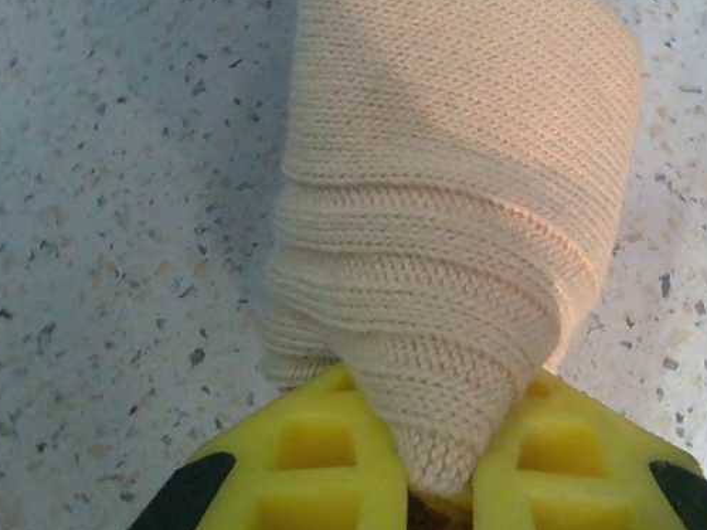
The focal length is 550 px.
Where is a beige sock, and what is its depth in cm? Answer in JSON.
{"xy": [465, 95], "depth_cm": 7.7}
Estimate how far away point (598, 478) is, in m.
0.06
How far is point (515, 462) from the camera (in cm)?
6.4
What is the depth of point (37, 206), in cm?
13.9
